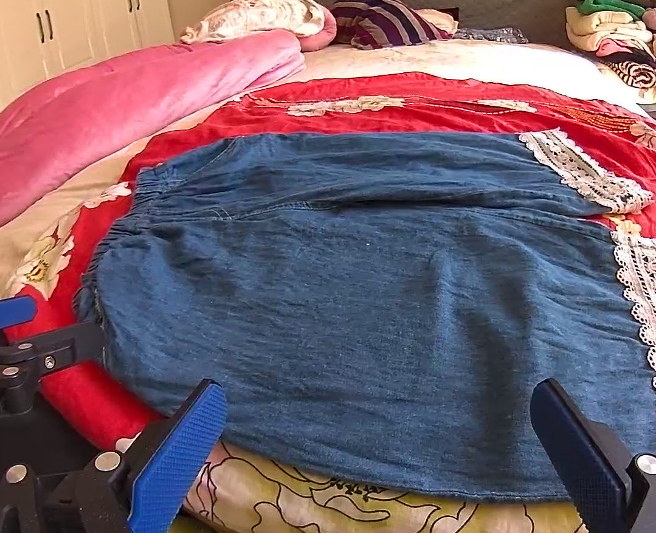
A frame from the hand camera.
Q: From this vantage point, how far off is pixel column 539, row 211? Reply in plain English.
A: It's roughly 26.3 cm from the lens.
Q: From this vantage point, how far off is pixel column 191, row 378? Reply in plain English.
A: It's roughly 21.3 cm from the lens.
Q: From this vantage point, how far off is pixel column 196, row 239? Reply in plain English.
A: It's roughly 30.2 cm from the lens.
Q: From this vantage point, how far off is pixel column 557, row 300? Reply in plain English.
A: It's roughly 20.1 cm from the lens.
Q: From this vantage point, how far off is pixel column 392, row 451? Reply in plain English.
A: It's roughly 16.6 cm from the lens.
